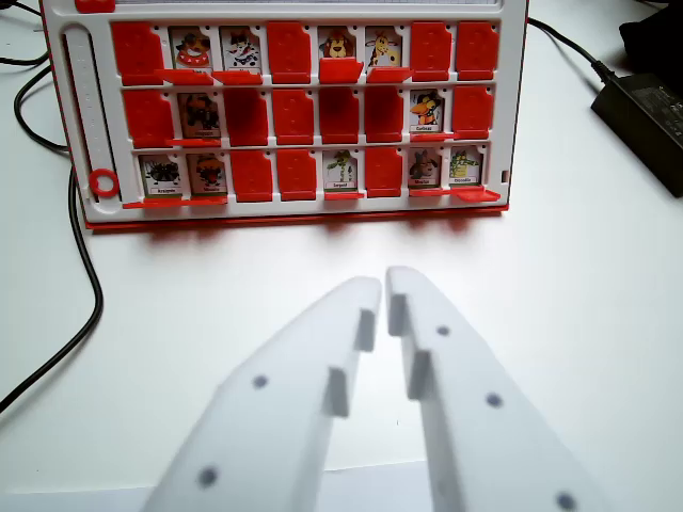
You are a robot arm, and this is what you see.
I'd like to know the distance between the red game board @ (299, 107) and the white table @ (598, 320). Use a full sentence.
The 3D distance between the red game board @ (299, 107) and the white table @ (598, 320) comes to 0.247 m.
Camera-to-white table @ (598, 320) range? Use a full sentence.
The camera is separated from the white table @ (598, 320) by 0.248 m.
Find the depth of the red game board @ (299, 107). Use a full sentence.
The red game board @ (299, 107) lies at roughly 0.250 m from the camera.
